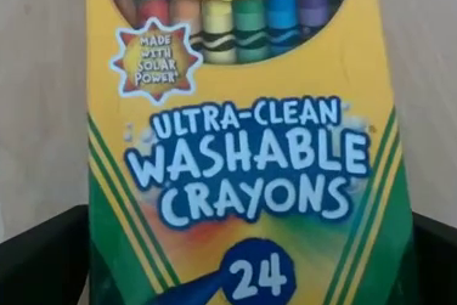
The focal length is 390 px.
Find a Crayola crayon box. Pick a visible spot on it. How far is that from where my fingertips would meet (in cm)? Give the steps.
Where the fingertips would meet: pixel (237, 224), depth: about 11.0 cm
Crayola crayon box: pixel (250, 213), depth: about 8.4 cm
Forward = object depth - fingertip depth = 8.4 - 11.0 = -2.6 cm
Right of the fingertips: about 0.0 cm
Down from the fingertips: about -0.7 cm
Total distance = sqrt(forward^2 + right^2 + down^2) = sqrt((-2.6)^2 + 0.0^2 + (-0.7)^2) = 2.7 cm
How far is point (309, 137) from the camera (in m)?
0.087
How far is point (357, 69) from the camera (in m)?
0.092
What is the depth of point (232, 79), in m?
0.092
